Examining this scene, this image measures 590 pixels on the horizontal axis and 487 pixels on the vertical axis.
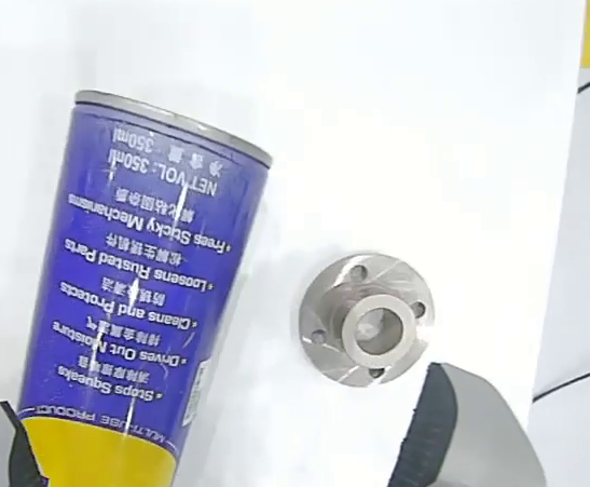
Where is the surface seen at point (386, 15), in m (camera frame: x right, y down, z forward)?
(0.035, -0.085, 0.223)

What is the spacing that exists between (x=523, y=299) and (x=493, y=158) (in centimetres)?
6.3

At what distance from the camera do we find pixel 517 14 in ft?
0.750

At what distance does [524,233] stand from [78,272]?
0.600ft

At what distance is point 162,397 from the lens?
0.547 feet

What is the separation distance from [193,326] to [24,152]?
108mm

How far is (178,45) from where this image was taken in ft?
0.703

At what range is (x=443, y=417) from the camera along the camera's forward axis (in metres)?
0.096

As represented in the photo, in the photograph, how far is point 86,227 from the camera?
0.156 meters

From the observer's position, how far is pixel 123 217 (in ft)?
0.507

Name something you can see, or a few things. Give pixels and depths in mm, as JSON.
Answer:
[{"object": "small metal flange", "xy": [367, 323], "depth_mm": 214}]

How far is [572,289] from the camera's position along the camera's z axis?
2.722 feet

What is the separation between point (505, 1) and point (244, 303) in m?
0.157

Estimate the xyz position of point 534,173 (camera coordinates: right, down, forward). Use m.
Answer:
(0.099, -0.027, 0.234)

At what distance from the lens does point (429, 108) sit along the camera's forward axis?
228 millimetres
